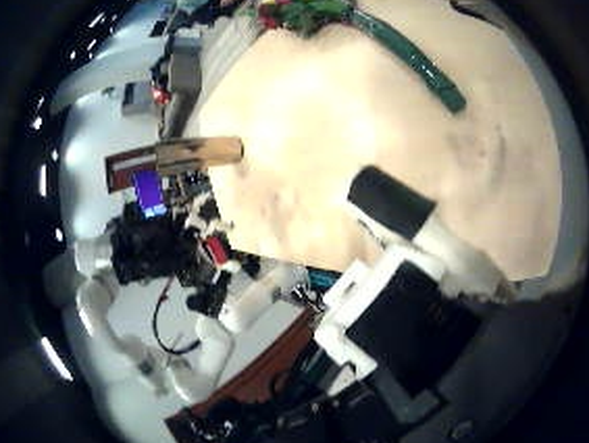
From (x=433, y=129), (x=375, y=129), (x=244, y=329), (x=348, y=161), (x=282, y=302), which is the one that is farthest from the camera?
(x=282, y=302)

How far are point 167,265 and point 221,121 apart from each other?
0.603 metres

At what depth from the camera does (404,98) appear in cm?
18.9

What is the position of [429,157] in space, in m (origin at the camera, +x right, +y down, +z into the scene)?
(0.231, -0.110, 0.201)

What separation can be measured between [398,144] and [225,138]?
0.499 metres

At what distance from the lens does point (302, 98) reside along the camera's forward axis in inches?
12.35

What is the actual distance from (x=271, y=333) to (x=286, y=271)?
4.694 ft

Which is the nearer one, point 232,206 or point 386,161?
point 386,161

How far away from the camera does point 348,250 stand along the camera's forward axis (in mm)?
379

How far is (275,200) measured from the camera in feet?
1.610

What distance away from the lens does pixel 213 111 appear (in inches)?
22.45

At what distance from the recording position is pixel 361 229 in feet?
1.113

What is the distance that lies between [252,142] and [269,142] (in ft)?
0.268

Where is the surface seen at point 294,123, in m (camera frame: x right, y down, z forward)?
(-0.002, -0.244, 0.354)

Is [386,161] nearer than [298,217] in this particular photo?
Yes

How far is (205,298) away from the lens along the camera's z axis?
0.830 feet

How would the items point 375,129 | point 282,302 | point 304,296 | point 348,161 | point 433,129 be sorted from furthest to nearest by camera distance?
point 282,302 → point 304,296 → point 348,161 → point 375,129 → point 433,129

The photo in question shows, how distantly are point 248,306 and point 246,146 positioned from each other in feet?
1.675

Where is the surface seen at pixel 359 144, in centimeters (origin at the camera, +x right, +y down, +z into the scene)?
(12.7, -15.3, 27.8)

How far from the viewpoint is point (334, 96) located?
0.883 feet

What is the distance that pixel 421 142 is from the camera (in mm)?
202

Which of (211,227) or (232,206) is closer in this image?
(211,227)

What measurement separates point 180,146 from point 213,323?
528mm
